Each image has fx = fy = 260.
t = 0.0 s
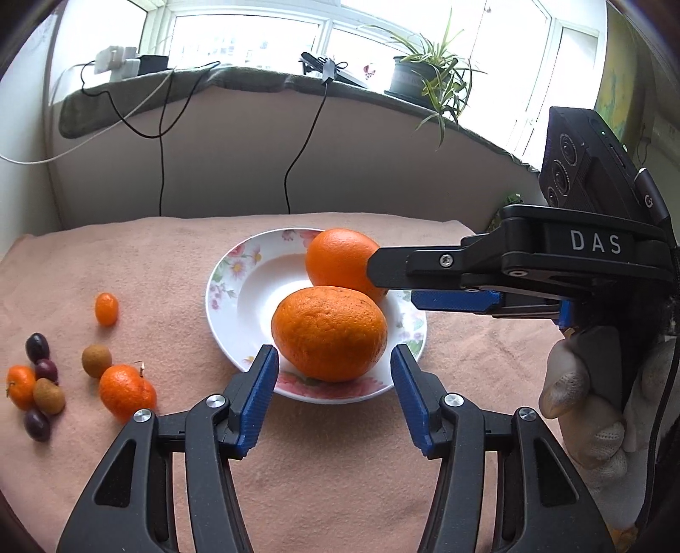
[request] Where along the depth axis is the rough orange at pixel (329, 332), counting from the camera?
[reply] 138 mm
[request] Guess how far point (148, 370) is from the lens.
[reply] 148 mm
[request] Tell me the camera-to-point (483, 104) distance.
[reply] 1204 mm
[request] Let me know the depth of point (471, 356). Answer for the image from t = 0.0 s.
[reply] 225 mm
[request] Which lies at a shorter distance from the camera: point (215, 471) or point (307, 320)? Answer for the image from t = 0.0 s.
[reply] point (215, 471)
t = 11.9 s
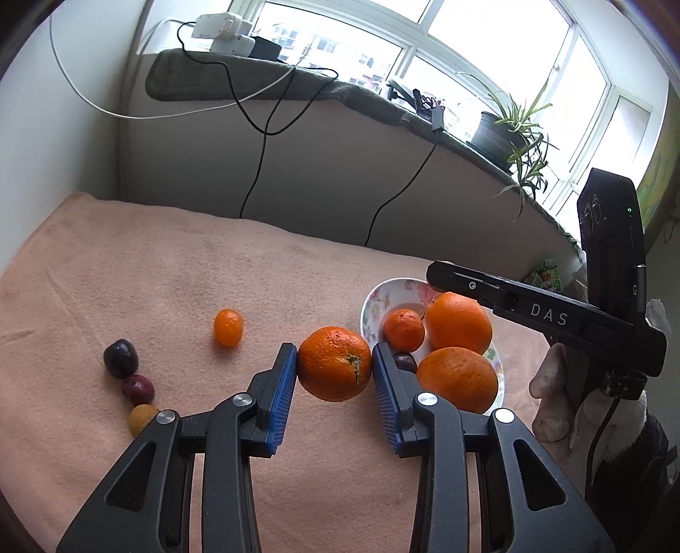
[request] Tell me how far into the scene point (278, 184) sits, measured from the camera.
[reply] 401 mm
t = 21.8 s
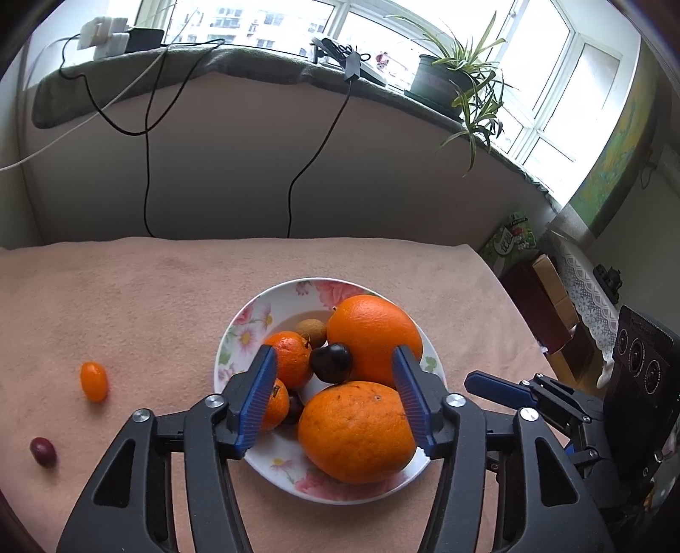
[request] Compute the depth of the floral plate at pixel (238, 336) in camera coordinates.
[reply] 171 mm
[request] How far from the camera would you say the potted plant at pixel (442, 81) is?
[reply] 364 mm
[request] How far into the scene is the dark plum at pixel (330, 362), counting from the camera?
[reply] 155 mm
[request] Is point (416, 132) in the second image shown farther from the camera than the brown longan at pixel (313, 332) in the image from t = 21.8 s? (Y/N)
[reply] Y
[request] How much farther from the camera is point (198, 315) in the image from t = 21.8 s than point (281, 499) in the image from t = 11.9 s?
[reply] 79 mm
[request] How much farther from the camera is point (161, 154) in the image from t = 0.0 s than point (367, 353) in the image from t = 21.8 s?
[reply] 149 mm
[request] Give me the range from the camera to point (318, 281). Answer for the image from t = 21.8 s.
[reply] 223 mm
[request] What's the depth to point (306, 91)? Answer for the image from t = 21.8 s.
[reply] 283 mm
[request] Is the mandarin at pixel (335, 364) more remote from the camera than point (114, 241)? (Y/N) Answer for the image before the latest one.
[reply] N
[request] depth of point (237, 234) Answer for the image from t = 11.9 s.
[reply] 273 mm
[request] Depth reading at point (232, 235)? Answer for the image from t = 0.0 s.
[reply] 282 mm
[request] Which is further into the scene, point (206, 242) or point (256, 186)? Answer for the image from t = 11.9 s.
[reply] point (256, 186)
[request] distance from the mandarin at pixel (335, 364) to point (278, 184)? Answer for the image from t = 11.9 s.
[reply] 366 mm
